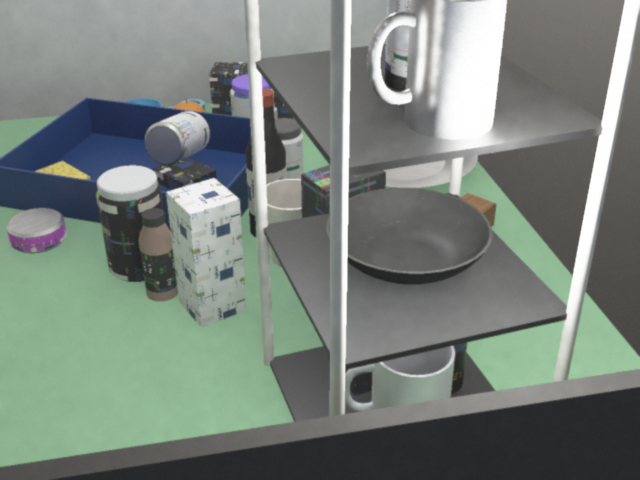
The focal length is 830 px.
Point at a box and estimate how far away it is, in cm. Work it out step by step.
Pixel: (207, 251)
Edge pixels: (201, 182), (217, 321)
Size in pixels = √((217 - 201)² + (321 - 182)²) = 140 px
Actual size ≈ 18.8 cm
Depth = focal length × actual size / size in pixels = 830 × 18.8 / 140 = 111.5 cm
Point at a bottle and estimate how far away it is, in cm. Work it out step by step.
Pixel: (157, 256)
Edge pixels: (151, 208), (162, 301)
Size in pixels = √((162 - 151)² + (301 - 208)²) = 94 px
Actual size ≈ 13.5 cm
Depth = focal length × actual size / size in pixels = 830 × 13.5 / 94 = 119.2 cm
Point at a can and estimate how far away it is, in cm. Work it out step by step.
Pixel: (177, 138)
Edge pixels: (167, 119), (186, 157)
Size in pixels = √((186 - 167)² + (157 - 119)²) = 42 px
Actual size ≈ 6.9 cm
Depth = focal length × actual size / size in pixels = 830 × 6.9 / 42 = 136.4 cm
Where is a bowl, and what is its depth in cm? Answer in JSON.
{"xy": [413, 235], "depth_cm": 90.7}
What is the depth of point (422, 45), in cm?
64.4
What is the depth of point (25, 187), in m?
1.342
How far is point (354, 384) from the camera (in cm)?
97.0
